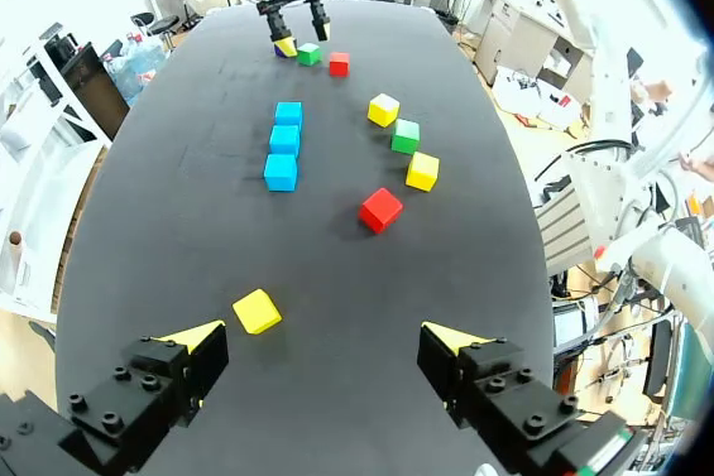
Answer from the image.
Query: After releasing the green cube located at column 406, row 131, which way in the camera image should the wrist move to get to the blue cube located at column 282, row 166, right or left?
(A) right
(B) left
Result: B
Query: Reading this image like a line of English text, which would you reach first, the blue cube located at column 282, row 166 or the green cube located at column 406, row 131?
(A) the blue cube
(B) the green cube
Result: A
